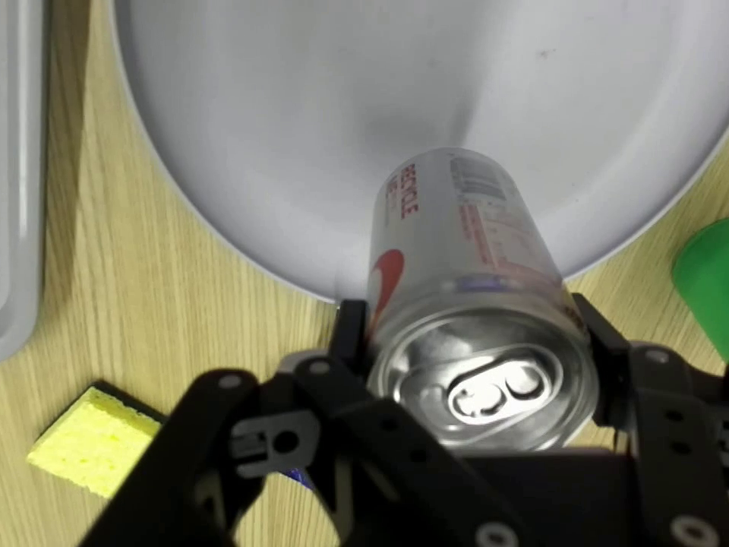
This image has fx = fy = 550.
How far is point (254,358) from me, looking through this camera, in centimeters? 33 cm
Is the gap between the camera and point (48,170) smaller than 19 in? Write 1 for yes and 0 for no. 1
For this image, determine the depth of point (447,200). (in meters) 0.17 m
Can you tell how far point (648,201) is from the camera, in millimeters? 270 mm
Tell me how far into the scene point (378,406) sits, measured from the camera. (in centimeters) 10 cm
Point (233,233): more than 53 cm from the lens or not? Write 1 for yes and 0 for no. 0
